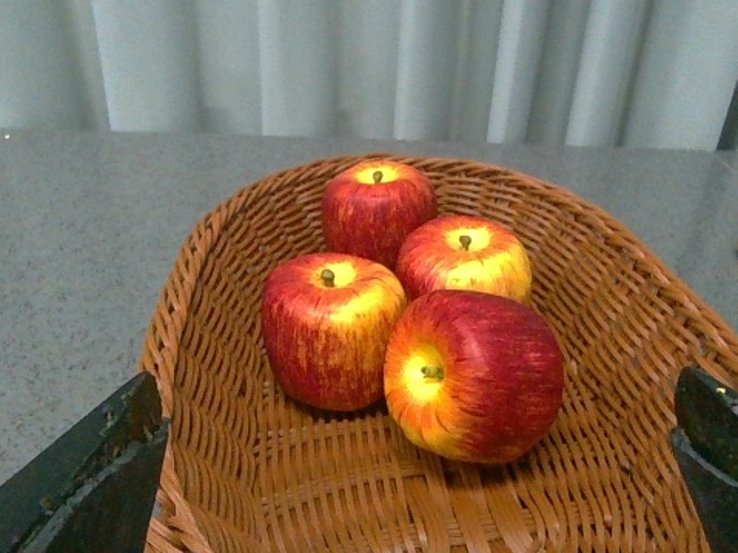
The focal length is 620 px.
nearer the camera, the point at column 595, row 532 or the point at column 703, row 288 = point at column 595, row 532
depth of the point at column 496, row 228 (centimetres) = 32.0
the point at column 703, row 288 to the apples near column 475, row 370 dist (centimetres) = 26.6
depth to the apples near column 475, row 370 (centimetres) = 22.3
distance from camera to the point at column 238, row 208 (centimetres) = 35.2
